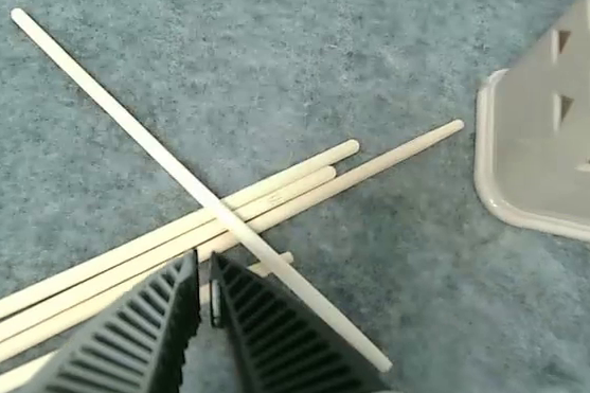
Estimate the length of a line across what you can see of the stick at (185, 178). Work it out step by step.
Real size: about 19.9 cm
Edges: (11, 12), (387, 369)
Size in pixels = sqrt((387 - 11)^2 + (369 - 12)^2) = 518 px
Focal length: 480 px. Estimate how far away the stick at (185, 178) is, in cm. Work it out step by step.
Depth = focal length * real size / size in pixels = 480 * 19.9 / 518 = 18.4 cm
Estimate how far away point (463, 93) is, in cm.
20.9
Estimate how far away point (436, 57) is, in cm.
21.4
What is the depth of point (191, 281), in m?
0.120
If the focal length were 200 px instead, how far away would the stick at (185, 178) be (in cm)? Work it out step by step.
Depth = focal length * real size / size in pixels = 200 * 19.9 / 518 = 7.7 cm
